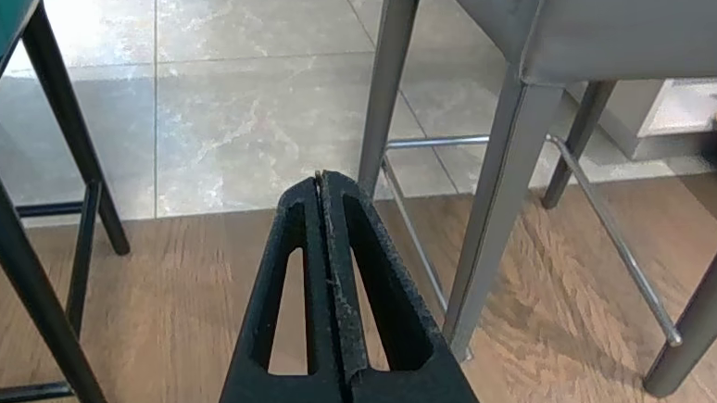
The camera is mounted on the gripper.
[request] Estimate how far the spot at (580, 229) lies from the spot at (147, 246) in the physical scene. Measure in centimeters.
[reply] Roughly 82.1 cm.
[request] What's the z-distance of the spot at (258, 200) from the camera (centimeters)?
[reply] Its depth is about 117.2 cm.
[request] What's the range from the camera to the spot at (44, 137) (centimeters)?
[reply] Looks like 124.1 cm.
